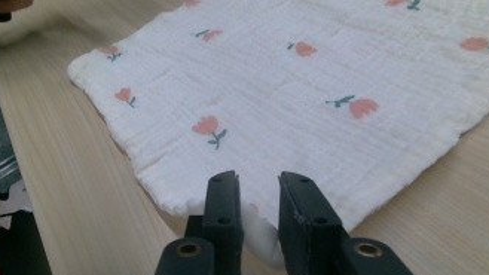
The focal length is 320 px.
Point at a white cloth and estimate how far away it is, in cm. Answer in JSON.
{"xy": [216, 89], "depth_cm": 22.9}
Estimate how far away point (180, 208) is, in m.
0.173
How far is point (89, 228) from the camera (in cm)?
18.3
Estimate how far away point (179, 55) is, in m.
0.266
